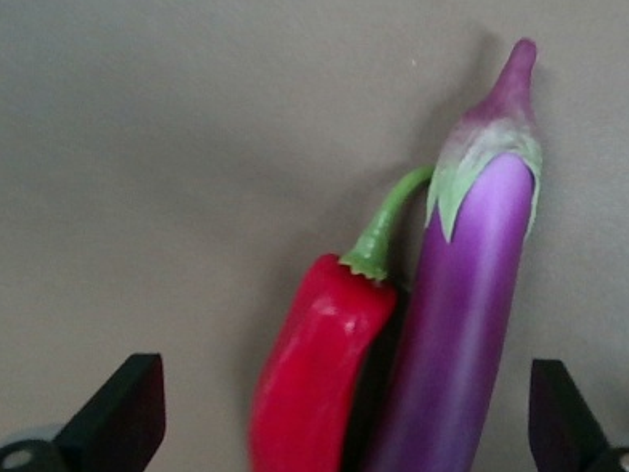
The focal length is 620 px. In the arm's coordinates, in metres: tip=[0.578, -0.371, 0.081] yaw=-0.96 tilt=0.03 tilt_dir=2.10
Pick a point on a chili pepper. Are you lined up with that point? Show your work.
Chili pepper: pixel (310, 387)
Where the gripper would land: (360, 335)
Offset right in the picture ~ -0.017 m
Offset up in the picture ~ -0.019 m
Picture right, in the arm's axes = (cos(yaw), sin(yaw)) = (cos(-0.96), sin(-0.96)) = (0.574, -0.819)
Picture up, in the arm's axes = (-sin(yaw), cos(yaw)) = (0.819, 0.574)
Move = offset right * picture right + offset up * picture up = -0.017 * (0.574, -0.819) + (-0.019) * (0.819, 0.574) = (-0.025, 0.003) m
Target = tip + move = (0.578, -0.371) + (-0.025, 0.003) = (0.553, -0.368) m
Length of the move = sqrt((-0.025)**2 + 0.003**2) = 0.025 m
Lined up (within 0.02 m)? 0.025 >= 0.02, so no
